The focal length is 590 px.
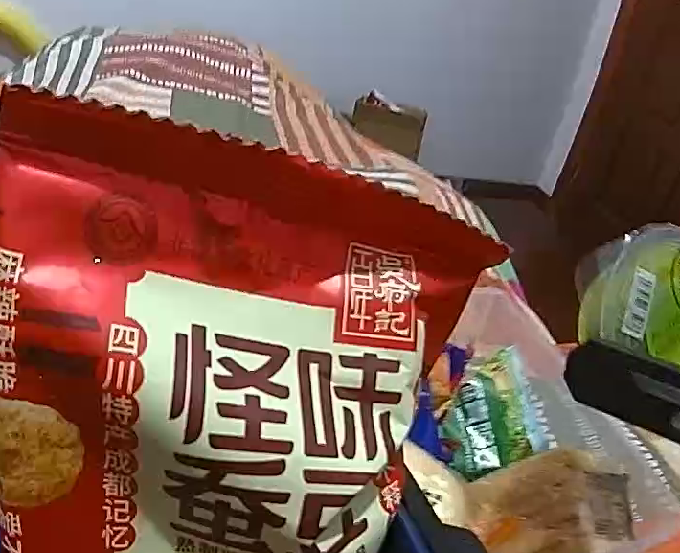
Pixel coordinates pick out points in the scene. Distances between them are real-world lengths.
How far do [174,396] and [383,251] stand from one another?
0.136ft

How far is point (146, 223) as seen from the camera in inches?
3.12

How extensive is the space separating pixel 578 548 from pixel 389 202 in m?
0.140

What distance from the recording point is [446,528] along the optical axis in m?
0.092

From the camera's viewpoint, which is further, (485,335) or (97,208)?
(485,335)

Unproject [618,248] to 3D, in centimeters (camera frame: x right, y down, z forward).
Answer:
(8.2, -0.9, 15.9)

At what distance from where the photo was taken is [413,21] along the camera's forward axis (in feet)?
5.734

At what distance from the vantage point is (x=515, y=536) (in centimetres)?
17.4

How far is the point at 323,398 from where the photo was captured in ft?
0.289

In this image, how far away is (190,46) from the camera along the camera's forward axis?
2.153ft

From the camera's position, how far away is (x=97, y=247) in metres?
0.076

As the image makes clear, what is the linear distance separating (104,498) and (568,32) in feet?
7.905

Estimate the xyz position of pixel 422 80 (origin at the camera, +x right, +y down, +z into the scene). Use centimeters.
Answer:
(29.9, -65.5, 190.3)

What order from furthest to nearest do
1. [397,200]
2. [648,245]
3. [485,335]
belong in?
[485,335] → [648,245] → [397,200]

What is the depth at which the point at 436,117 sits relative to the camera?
2.018 meters

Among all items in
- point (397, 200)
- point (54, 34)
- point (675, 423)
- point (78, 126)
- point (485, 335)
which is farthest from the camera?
point (54, 34)

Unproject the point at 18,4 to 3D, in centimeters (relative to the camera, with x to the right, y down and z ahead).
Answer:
(-75.0, -70.1, 119.0)

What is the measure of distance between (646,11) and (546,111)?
61.9 centimetres

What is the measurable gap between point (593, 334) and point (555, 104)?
2.371m

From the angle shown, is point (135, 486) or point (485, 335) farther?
point (485, 335)

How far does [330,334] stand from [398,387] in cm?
1.5

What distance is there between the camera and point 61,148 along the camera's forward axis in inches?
2.83

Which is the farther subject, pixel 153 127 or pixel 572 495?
pixel 572 495
